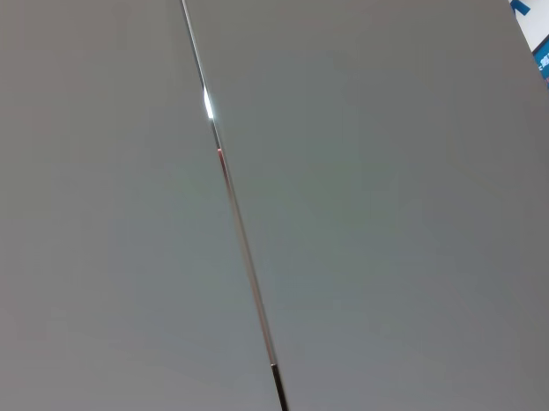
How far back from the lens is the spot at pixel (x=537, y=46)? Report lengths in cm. Roughly 692.4 cm from the viewpoint.
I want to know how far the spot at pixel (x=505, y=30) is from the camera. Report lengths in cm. Maybe 65.8 cm.
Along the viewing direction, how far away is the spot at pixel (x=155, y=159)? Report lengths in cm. The spot at pixel (x=155, y=159) sits about 53.6 cm away.
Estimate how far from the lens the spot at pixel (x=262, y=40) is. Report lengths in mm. 591 mm, roughly.
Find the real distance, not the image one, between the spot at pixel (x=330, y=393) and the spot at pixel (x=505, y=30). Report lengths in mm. I'd say 482 mm.
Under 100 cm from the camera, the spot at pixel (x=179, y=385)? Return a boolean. true
